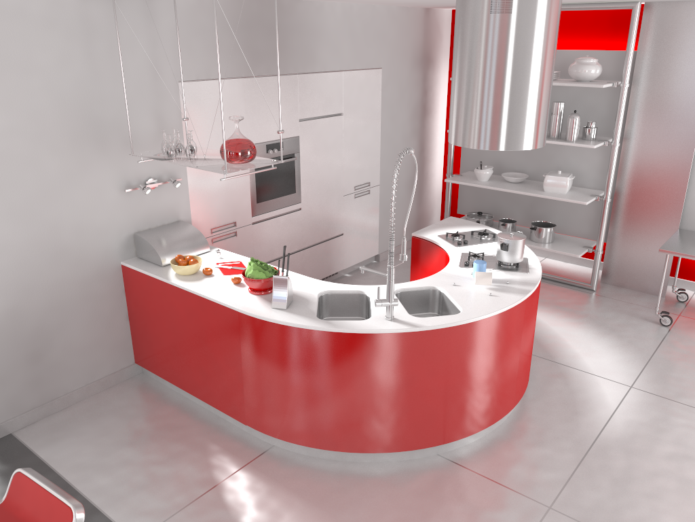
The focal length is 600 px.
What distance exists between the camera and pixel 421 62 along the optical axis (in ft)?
21.1

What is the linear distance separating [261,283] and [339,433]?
3.17 feet

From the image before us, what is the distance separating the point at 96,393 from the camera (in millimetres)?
4183

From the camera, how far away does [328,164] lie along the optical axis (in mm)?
5610

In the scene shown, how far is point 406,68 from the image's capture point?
245 inches

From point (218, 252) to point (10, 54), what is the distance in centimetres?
167

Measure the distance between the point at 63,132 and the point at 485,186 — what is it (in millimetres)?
3912

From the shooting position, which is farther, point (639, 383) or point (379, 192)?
point (379, 192)

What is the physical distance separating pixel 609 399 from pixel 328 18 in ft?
12.3

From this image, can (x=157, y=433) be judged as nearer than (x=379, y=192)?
Yes

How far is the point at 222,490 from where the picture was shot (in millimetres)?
3298

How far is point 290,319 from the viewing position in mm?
3292

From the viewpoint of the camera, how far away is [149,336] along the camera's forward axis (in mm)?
4153

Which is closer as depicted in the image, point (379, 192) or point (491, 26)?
point (491, 26)

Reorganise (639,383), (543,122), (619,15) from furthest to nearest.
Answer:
(619,15) > (639,383) > (543,122)

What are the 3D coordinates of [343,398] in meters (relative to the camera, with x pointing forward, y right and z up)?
(3.33, -0.02, -0.76)

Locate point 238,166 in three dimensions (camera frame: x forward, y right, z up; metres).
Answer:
(3.44, -0.62, 0.54)

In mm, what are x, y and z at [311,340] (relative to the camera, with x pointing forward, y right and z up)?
(3243, -196, -430)

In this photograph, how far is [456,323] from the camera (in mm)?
3254

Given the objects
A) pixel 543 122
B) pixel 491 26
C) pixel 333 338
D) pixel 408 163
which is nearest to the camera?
pixel 333 338

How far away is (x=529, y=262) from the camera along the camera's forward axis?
4.11m

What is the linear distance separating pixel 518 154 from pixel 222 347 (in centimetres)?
405

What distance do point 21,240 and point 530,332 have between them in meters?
3.16
